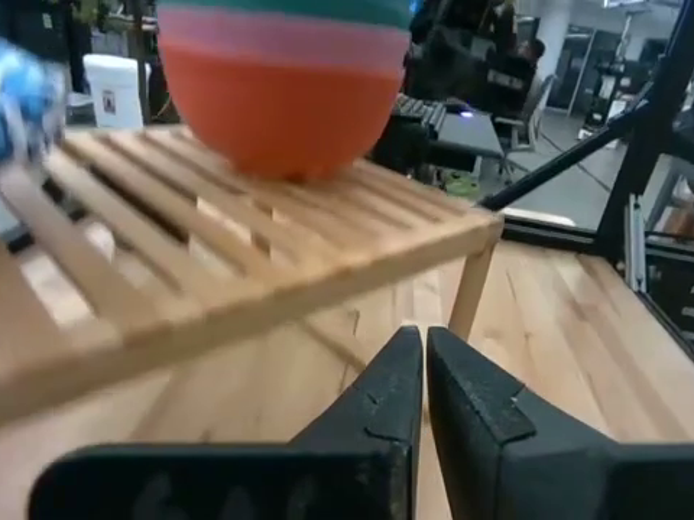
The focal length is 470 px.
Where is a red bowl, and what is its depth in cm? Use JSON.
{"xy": [292, 120], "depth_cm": 25.6}
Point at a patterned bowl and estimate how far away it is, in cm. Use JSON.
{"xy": [285, 77], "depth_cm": 23.9}
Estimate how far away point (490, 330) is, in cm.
51.1
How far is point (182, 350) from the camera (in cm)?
16.0
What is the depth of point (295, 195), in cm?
28.2
